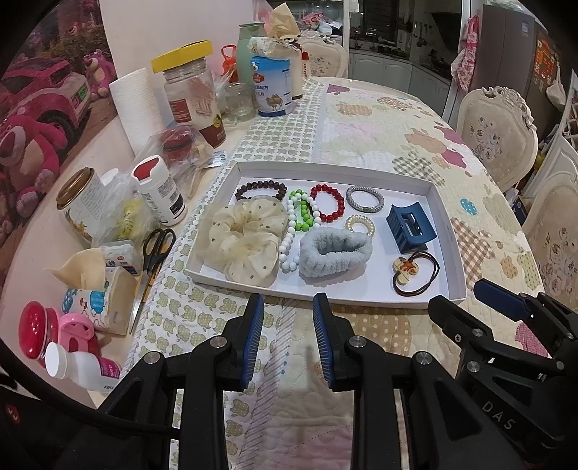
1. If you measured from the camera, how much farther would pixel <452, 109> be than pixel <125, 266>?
1.147 m
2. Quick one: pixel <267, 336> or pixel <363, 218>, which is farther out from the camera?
pixel <363, 218>
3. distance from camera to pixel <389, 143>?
0.431 m
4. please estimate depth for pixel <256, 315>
0.103 m
